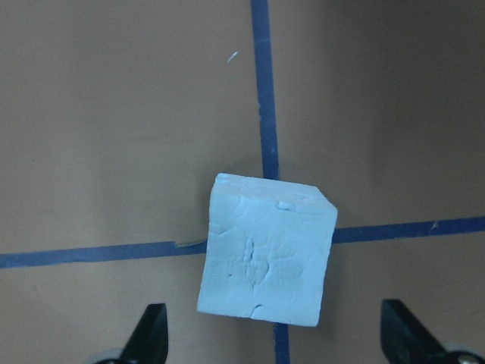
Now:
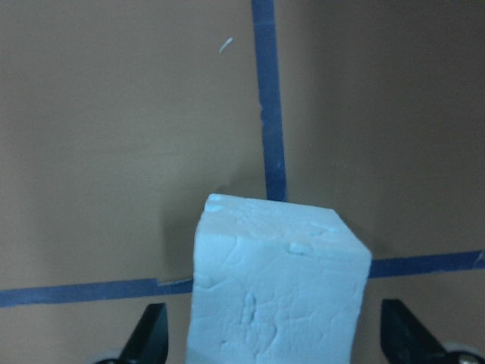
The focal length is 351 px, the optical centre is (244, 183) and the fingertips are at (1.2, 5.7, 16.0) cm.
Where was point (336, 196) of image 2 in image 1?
[319, 177]
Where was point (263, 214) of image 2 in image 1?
[260, 186]
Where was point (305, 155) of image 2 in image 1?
[294, 143]
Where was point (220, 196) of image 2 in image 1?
[226, 175]
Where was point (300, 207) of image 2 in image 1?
[289, 183]
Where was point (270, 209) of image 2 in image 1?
[265, 184]
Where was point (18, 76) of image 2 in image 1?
[70, 78]
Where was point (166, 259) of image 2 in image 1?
[182, 226]
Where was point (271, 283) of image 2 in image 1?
[265, 230]
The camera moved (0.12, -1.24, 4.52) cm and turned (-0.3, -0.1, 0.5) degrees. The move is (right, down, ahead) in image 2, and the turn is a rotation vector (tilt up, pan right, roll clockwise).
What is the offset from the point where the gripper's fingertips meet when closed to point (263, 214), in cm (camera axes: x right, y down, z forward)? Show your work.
In image 1: (260, 186)
Lens distortion: small
With the camera's turn undone = (260, 186) rotated by (0.3, 0.1, -0.5) degrees = (261, 184)
Shift in y = 184 - 214 = -30 px
Pixels from centre = 184 - 183 = 1 px
Depth = (focal length · move down - pixels from centre · move ahead) / shift = (351 · (-1.24) - 1 · 4.52) / (-30) = (-435.24 - 4.52) / (-30) = -439.76 / (-30) = 14.7 cm
Right of the camera = (x - centre x) · depth / focal length = (263 - 244) · 14.7 / 351 = 0.8 cm
Down from the camera = (y - centre y) · depth / focal length = (214 - 183) · 14.7 / 351 = 1.3 cm
From the fingertips = (right, down, depth) - fingertips = (0.8, 1.3, 14.7) - (1.2, 5.7, 16.0) = (-0.4, -4.4, -1.3) cm
Between the fingers? no
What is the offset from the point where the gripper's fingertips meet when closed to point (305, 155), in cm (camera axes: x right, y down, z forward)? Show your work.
In image 1: (294, 143)
Lens distortion: small
With the camera's turn undone = (294, 143) rotated by (0.3, 0.1, -0.5) degrees = (294, 141)
Shift in y = 141 - 155 = -14 px
Pixels from centre = 141 - 183 = -42 px
Depth = (focal length · move down - pixels from centre · move ahead) / shift = (351 · (-1.24) - (-42) · 4.52) / (-14) = (-435.24 - (-189.84)) / (-14) = -245.4 / (-14) = 17.5 cm
Right of the camera = (x - centre x) · depth / focal length = (305 - 244) · 17.5 / 351 = 3.0 cm
Down from the camera = (y - centre y) · depth / focal length = (155 - 183) · 17.5 / 351 = -1.4 cm
From the fingertips = (right, down, depth) - fingertips = (3.0, -1.4, 17.5) - (1.2, 5.7, 16.0) = (1.8, -7.1, 1.5) cm
Between the fingers? no
